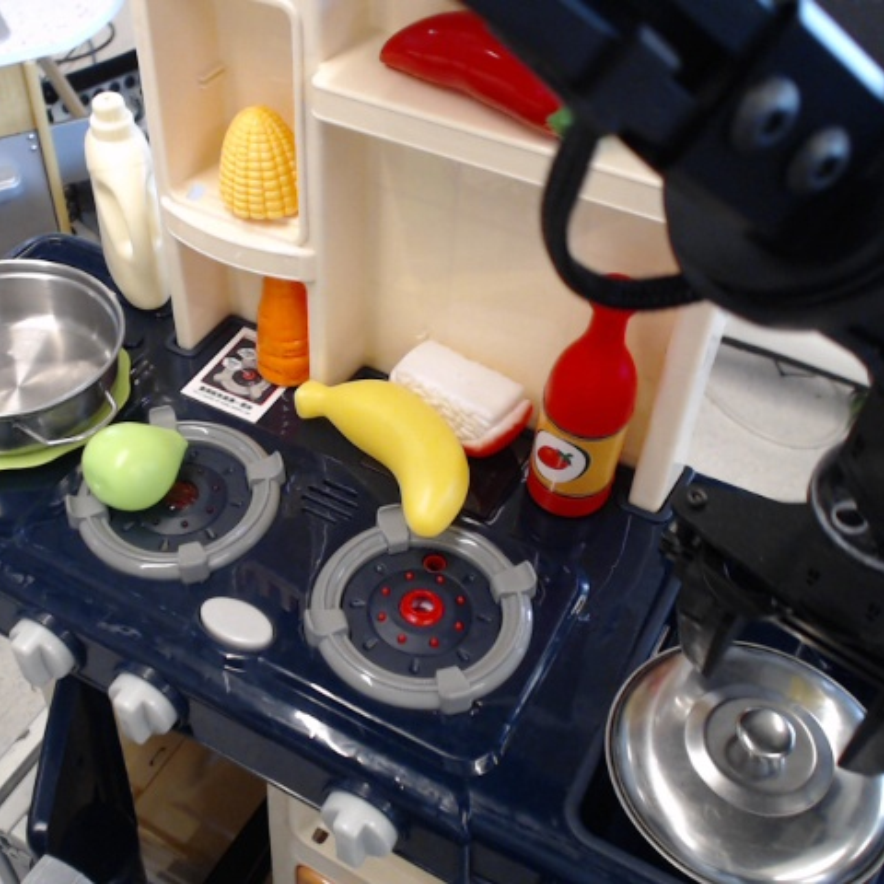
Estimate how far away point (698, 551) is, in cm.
32.5
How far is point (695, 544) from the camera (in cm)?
33.1
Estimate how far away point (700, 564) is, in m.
0.323
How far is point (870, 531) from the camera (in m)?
0.259
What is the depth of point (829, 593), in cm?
28.7
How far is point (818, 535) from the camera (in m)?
0.265
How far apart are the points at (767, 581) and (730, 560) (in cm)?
2.4
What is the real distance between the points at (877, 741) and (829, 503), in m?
0.091
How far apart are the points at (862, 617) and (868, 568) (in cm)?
3.5
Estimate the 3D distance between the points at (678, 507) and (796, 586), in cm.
3.9
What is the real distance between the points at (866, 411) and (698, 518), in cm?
7.6
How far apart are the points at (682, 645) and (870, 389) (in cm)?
12.4
